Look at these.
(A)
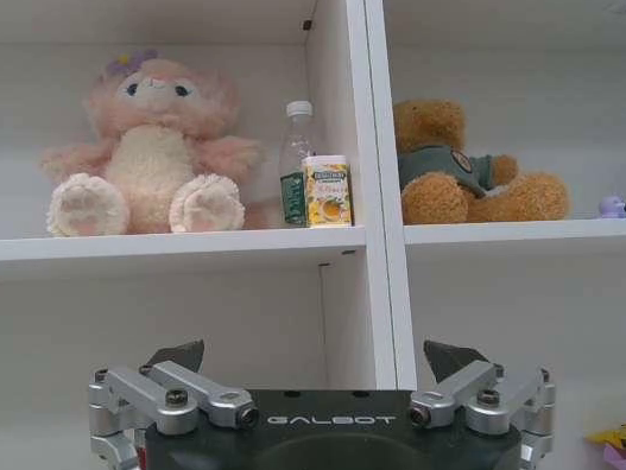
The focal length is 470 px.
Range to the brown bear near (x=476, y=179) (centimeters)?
The depth is 61.5 centimeters.
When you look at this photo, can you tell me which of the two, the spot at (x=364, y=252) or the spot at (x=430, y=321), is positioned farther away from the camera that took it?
The more distant is the spot at (x=430, y=321).
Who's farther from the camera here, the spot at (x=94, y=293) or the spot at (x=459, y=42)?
Looks like the spot at (x=459, y=42).
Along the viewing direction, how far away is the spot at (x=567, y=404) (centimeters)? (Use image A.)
Maybe 69.6 centimeters.
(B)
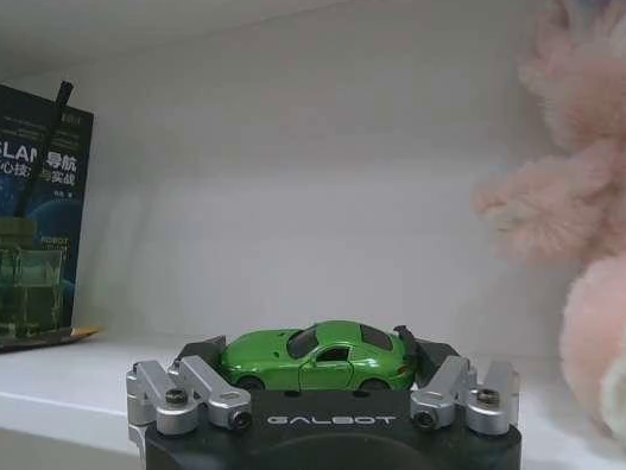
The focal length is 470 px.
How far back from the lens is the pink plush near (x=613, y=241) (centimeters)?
That's 24.4 centimeters.
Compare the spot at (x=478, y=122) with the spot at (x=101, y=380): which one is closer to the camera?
The spot at (x=101, y=380), it seems.
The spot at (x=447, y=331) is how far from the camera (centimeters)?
About 38.7 centimeters from the camera.
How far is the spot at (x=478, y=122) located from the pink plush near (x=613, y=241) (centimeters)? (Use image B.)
Around 17.6 centimeters, point to point.
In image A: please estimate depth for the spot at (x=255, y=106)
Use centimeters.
Looks like 68.7 centimeters.
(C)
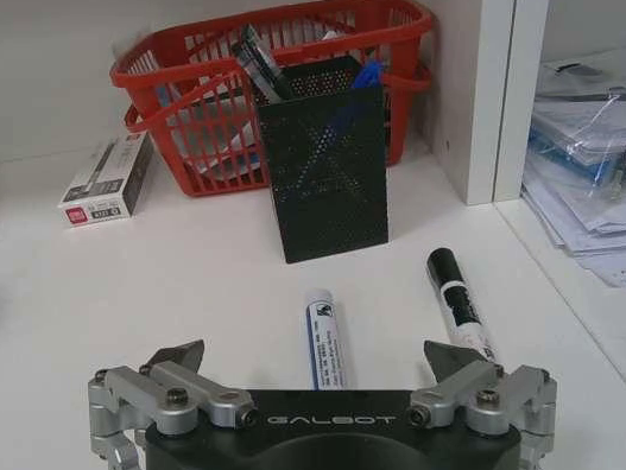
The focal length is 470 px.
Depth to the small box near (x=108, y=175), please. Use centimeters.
It's roughly 41.8 centimeters from the lens.
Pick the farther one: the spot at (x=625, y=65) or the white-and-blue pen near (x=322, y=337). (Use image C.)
The spot at (x=625, y=65) is the farther one.
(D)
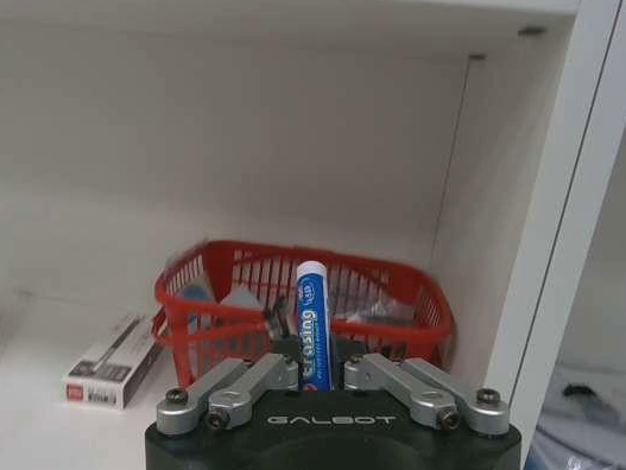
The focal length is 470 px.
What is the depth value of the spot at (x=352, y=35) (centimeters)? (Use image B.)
About 43.7 centimeters.
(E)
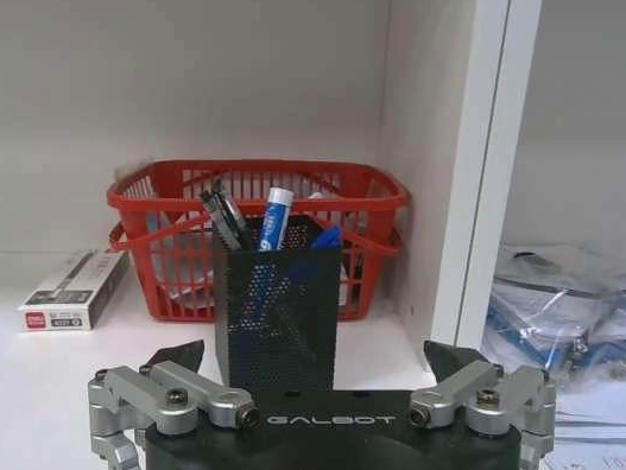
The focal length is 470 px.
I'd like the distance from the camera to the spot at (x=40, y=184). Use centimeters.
51.3 centimeters, roughly.
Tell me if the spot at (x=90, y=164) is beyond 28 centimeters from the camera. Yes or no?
Yes.
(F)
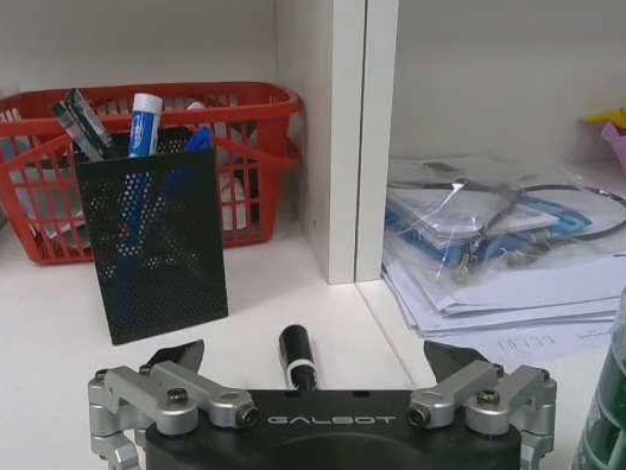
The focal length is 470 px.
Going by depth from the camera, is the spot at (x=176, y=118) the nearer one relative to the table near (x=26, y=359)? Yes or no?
No.
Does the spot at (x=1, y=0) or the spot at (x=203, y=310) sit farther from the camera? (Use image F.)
I think the spot at (x=1, y=0).
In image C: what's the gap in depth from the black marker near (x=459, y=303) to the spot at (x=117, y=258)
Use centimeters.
About 9.6 centimeters.
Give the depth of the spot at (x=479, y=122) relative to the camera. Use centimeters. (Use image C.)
30.9 centimeters, roughly.
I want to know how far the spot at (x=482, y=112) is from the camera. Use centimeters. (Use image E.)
Maybe 28.7 centimeters.
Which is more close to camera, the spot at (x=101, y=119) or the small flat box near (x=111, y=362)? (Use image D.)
The small flat box near (x=111, y=362) is in front.
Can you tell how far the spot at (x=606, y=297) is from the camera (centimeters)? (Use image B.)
Somewhere near 19.4 centimeters.
